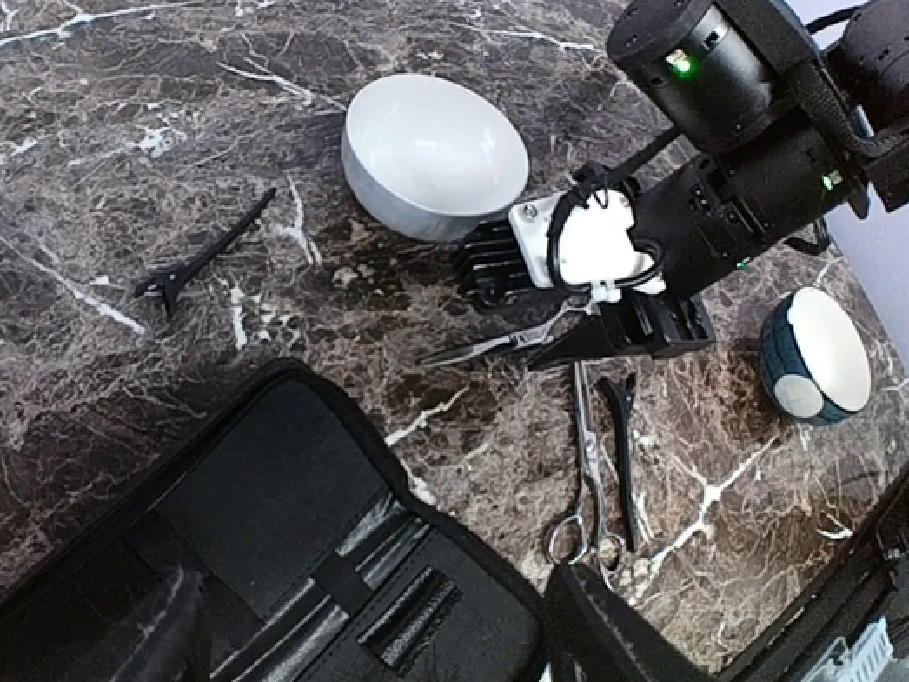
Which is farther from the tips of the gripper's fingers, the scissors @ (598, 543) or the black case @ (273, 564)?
The scissors
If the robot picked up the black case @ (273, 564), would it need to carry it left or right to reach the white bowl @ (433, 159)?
Right
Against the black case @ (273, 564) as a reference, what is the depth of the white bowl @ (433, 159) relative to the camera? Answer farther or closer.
Farther
